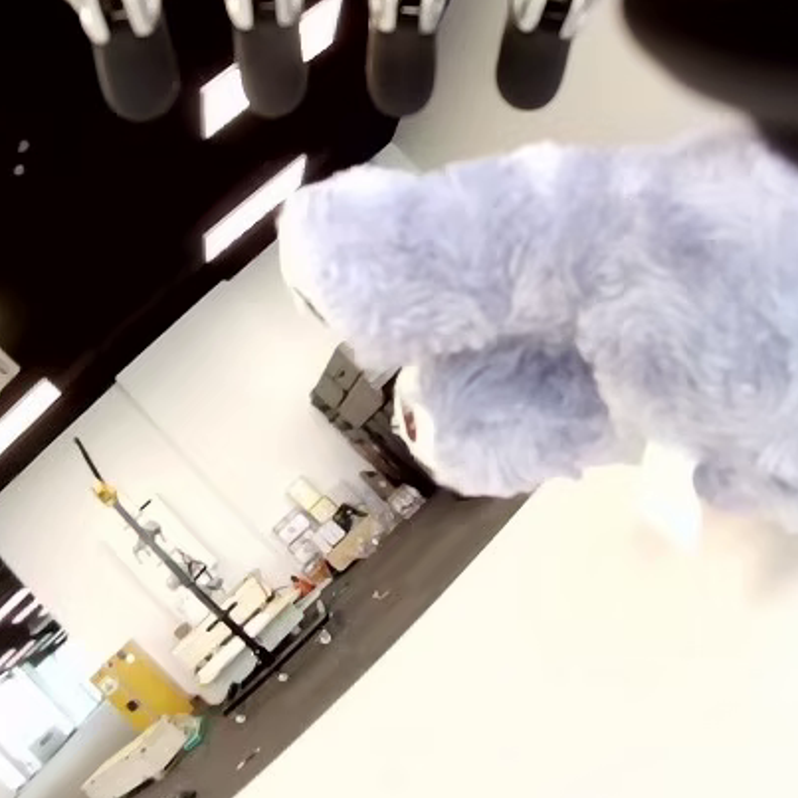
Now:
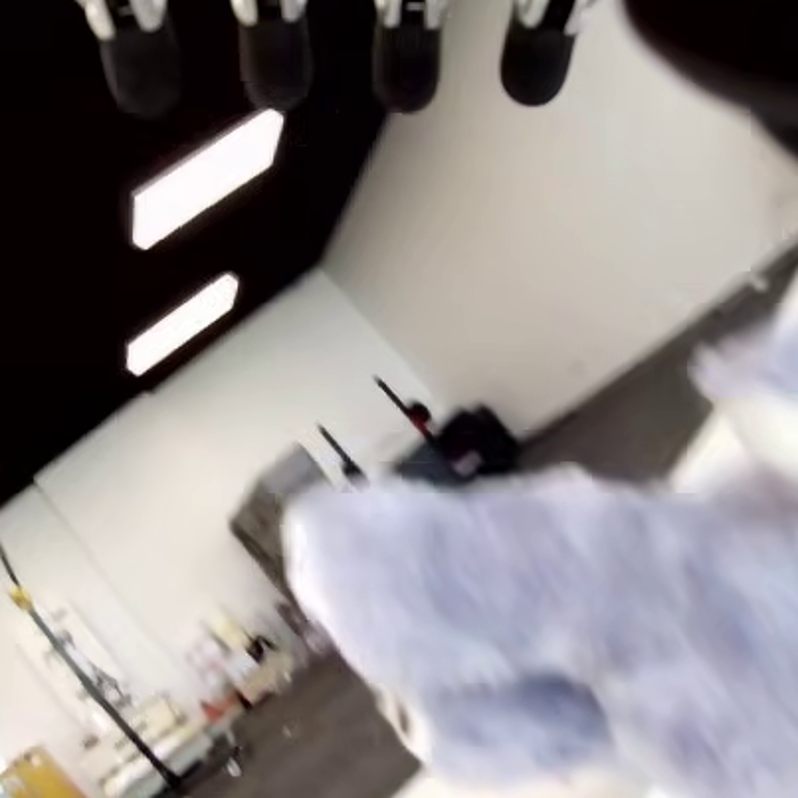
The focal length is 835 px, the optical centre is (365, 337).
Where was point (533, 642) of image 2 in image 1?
[509, 289]
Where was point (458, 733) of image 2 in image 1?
[459, 424]
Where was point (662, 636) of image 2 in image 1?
[626, 261]
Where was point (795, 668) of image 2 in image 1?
[759, 276]
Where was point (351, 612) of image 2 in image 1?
[335, 275]
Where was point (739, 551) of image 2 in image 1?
[691, 174]
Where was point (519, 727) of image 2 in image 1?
[523, 415]
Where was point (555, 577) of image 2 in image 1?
[521, 219]
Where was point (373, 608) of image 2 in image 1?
[354, 268]
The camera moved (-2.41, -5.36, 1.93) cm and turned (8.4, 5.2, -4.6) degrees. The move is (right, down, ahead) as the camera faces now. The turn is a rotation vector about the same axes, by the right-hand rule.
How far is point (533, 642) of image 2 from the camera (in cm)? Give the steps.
Same point in image 1: (509, 289)
Lens distortion: too large to triangulate
Estimated depth: about 18.8 cm
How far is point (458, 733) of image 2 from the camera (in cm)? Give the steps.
Same point in image 1: (459, 424)
Lens distortion: too large to triangulate
Estimated depth: about 22.5 cm
